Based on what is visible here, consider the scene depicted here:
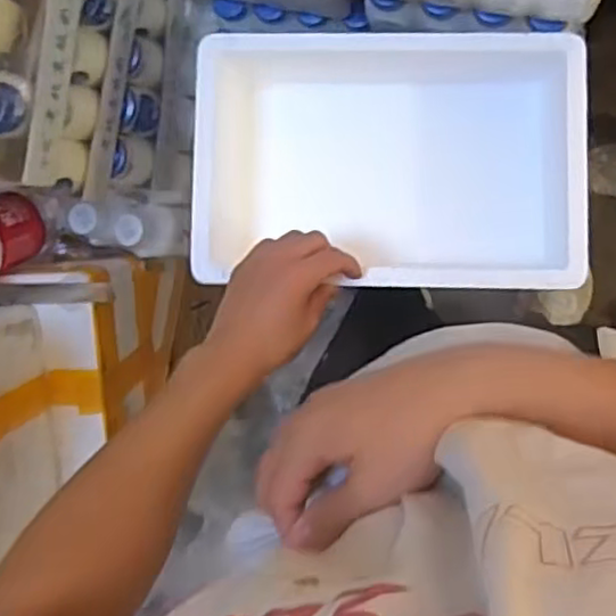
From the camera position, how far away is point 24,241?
0.870 meters

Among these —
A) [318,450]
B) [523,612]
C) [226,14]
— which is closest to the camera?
[523,612]

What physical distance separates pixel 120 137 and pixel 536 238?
0.449 m

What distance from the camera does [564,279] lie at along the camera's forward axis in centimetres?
62.0

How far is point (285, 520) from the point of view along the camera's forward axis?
1.329 ft

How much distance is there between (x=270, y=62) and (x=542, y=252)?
32.8 cm

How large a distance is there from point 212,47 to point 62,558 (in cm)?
42.3

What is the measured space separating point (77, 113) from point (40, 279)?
229mm

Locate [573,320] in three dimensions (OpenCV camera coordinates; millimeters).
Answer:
(470, 20, 1290)

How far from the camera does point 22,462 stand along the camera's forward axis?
0.845 m

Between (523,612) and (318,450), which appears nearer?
(523,612)

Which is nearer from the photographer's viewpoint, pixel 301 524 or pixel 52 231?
pixel 301 524

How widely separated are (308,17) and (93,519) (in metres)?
0.579

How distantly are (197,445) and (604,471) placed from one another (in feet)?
0.909

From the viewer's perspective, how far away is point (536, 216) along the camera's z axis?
0.728m

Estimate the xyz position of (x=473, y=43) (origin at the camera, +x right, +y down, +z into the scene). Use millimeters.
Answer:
(151, -242, 643)

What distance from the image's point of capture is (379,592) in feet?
0.842

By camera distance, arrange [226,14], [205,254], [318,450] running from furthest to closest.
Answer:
[226,14] > [205,254] > [318,450]

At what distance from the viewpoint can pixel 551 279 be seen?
62.0 centimetres

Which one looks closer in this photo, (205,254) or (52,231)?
(205,254)

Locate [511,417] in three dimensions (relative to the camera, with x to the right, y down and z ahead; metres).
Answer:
(0.097, 0.050, 0.354)

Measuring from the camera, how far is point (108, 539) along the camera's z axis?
44.7 cm

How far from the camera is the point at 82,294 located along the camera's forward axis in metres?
0.892
